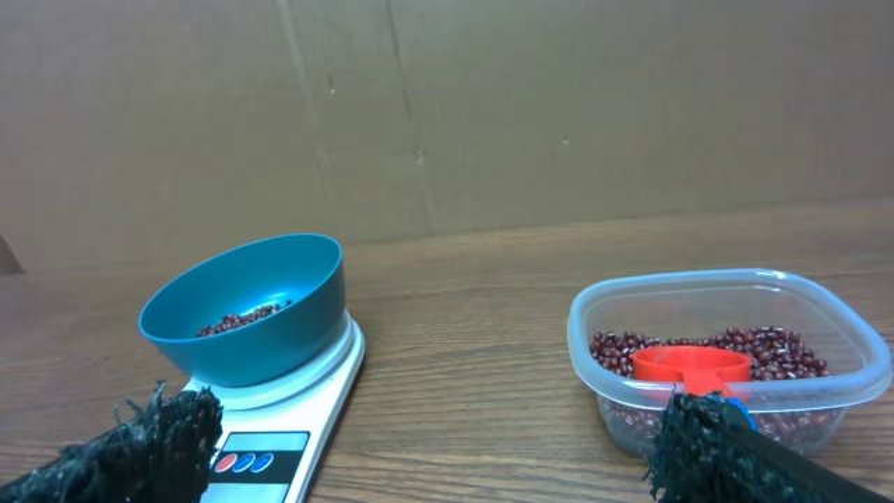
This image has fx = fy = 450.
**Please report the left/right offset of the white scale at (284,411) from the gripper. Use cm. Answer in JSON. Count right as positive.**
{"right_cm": -12.3}

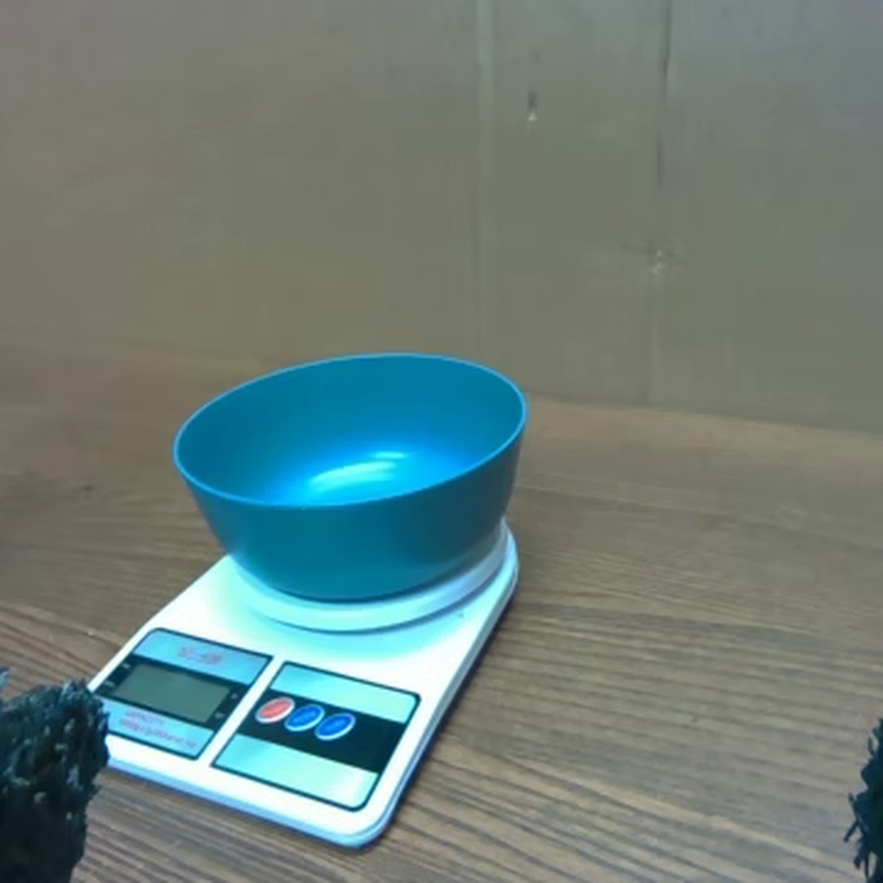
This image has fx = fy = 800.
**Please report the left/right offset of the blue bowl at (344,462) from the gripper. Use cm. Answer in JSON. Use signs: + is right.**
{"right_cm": -8.9}

